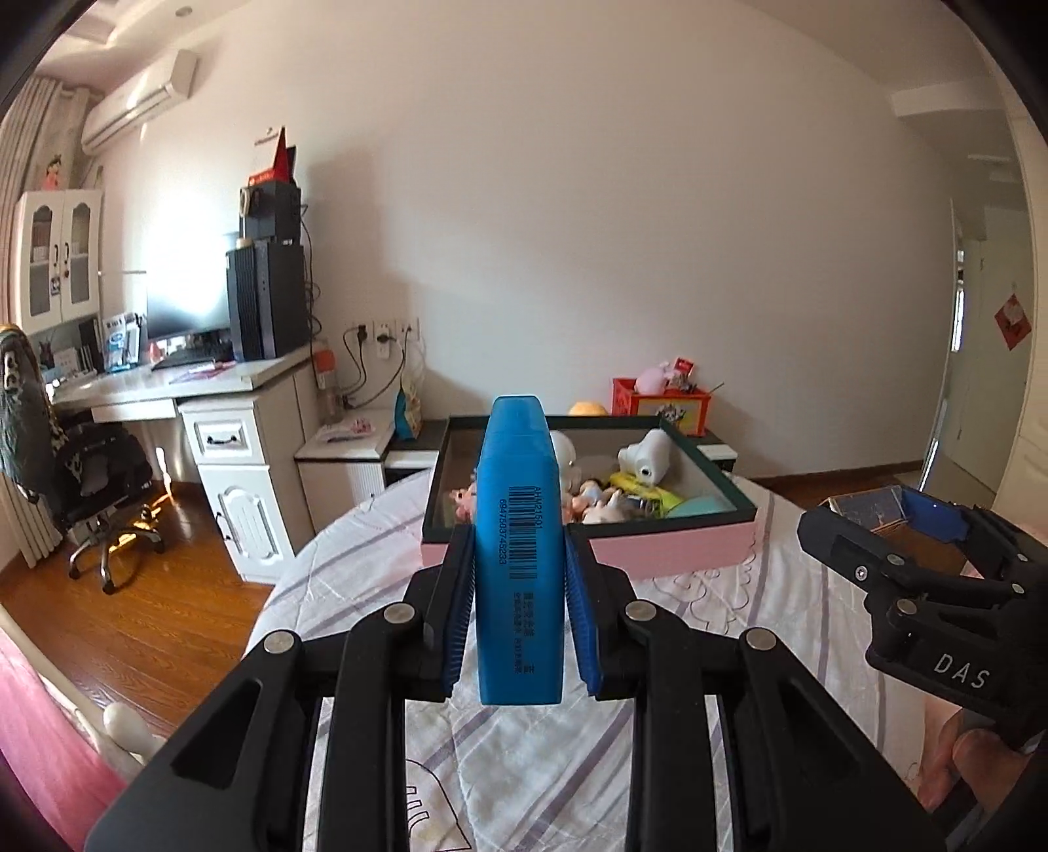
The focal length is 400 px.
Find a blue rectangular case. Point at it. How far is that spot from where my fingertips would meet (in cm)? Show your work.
Where the fingertips would meet: at (514, 536), depth ~ 13.1 cm
Blue rectangular case: at (521, 558), depth ~ 10.4 cm
Ahead = object depth - fingertip depth = 10.4 - 13.1 = -2.7 cm
Right of the fingertips ~ 0.2 cm
Down from the fingertips ~ -0.1 cm
Distance = sqrt(ahead**2 + right**2 + down**2) = sqrt((-2.7)**2 + 0.2**2 + (-0.1)**2) = 2.7 cm
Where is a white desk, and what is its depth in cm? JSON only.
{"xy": [217, 420], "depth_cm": 91.1}
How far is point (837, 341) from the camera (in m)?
1.55
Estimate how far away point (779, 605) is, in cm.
25.6
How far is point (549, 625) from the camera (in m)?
0.10
